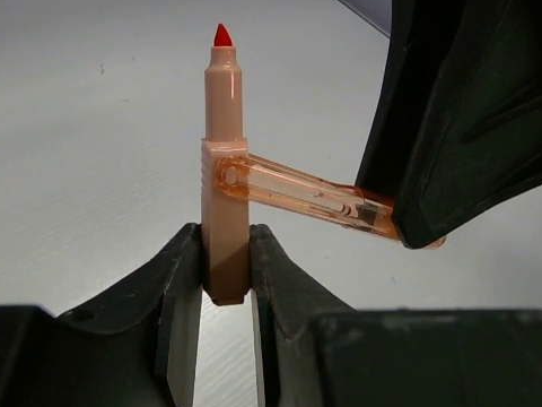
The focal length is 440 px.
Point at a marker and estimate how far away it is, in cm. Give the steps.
Position in the image: (224, 214)
Opposite edges: (225, 27), (225, 304)
Size in the image = 304 − 27 = 277 px
Real size ≈ 8.4 cm
Distance = focal length × real size ÷ size in the image = 440 × 8.4 ÷ 277 = 13.3 cm
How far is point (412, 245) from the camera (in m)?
0.134
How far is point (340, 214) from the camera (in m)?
0.131
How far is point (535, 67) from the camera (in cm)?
12.7
